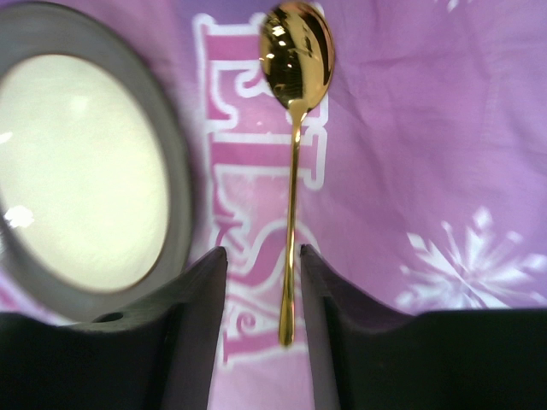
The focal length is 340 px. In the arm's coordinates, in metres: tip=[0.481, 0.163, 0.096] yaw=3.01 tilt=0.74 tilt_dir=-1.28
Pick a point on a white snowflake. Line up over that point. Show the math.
White snowflake: pixel (479, 277)
Spot straight below the gripper: (299, 221)
Error right in the picture ≈ 0.097 m
Error up in the picture ≈ -0.023 m
Picture right, in the arm's axes = (cos(yaw), sin(yaw)) = (cos(3.01), sin(3.01)) = (-0.991, 0.131)
Picture up, in the arm's axes = (-sin(yaw), cos(yaw)) = (-0.131, -0.991)
Move = error right * picture right + error up * picture up = 0.097 * (-0.991, 0.131) + (-0.023) * (-0.131, -0.991) = (-0.093, 0.036) m
Target = tip + move = (0.481, 0.163) + (-0.093, 0.036) = (0.388, 0.199) m
Length of the move = sqrt((-0.093)^2 + 0.036^2) = 0.100 m
Already lined up (within 0.02 m)? 0.100 >= 0.02, so no
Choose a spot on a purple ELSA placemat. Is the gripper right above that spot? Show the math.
Purple ELSA placemat: pixel (422, 192)
Spot straight below the gripper: (299, 221)
Error right in the picture ≈ 0.066 m
Error up in the picture ≈ 0.021 m
Picture right, in the arm's axes = (cos(yaw), sin(yaw)) = (cos(3.01), sin(3.01)) = (-0.991, 0.131)
Picture up, in the arm's axes = (-sin(yaw), cos(yaw)) = (-0.131, -0.991)
Move = error right * picture right + error up * picture up = 0.066 * (-0.991, 0.131) + 0.021 * (-0.131, -0.991) = (-0.068, -0.012) m
Target = tip + move = (0.481, 0.163) + (-0.068, -0.012) = (0.413, 0.151) m
Length of the move = sqrt((-0.068)^2 + (-0.012)^2) = 0.069 m
Lined up (within 0.02 m)? 0.069 >= 0.02, so no
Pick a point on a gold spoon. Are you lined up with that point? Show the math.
Gold spoon: pixel (297, 47)
Spot straight below the gripper: (299, 221)
Error right in the picture ≈ 0.005 m
Error up in the picture ≈ 0.090 m
Picture right, in the arm's axes = (cos(yaw), sin(yaw)) = (cos(3.01), sin(3.01)) = (-0.991, 0.131)
Picture up, in the arm's axes = (-sin(yaw), cos(yaw)) = (-0.131, -0.991)
Move = error right * picture right + error up * picture up = 0.005 * (-0.991, 0.131) + 0.090 * (-0.131, -0.991) = (-0.017, -0.089) m
Target = tip + move = (0.481, 0.163) + (-0.017, -0.089) = (0.464, 0.074) m
Length of the move = sqrt((-0.017)^2 + (-0.089)^2) = 0.091 m
Lined up (within 0.02 m)? 0.091 >= 0.02, so no
